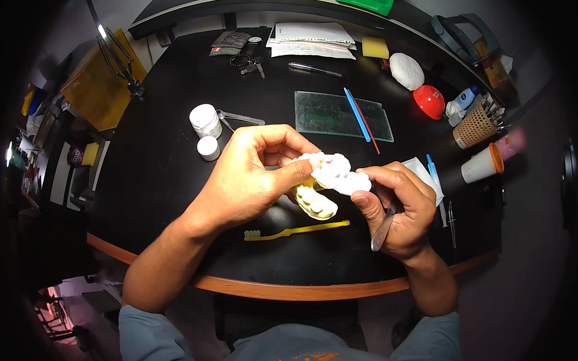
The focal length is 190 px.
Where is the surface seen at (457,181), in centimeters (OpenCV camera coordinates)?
(54.9, -0.4, 42.0)

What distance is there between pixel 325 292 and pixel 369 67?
0.586 m

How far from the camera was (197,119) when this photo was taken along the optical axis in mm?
251

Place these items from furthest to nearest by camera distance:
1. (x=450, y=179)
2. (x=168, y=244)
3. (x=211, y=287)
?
(x=450, y=179) > (x=211, y=287) > (x=168, y=244)

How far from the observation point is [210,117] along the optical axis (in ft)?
0.841

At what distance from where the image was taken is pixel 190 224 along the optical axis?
0.491 ft

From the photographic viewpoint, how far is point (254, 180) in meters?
0.149

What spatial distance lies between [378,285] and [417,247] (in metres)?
0.118

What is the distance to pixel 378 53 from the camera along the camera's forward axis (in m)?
0.412

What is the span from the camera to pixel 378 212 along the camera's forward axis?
0.163m

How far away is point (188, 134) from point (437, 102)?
606 mm

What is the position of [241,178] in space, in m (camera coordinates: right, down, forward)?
(-0.039, -0.002, 0.150)

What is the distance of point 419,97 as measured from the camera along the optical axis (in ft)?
1.256

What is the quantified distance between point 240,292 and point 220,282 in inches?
1.29

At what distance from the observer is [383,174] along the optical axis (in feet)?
0.528

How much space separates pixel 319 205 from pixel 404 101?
1.595 feet

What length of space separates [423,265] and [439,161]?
0.473 m

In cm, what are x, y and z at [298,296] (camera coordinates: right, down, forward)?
(1.3, 16.6, 23.1)

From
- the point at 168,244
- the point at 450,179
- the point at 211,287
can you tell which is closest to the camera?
the point at 168,244

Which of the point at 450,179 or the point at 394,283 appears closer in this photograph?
the point at 394,283

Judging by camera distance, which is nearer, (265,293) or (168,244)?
(168,244)

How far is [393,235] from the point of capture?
0.165 metres
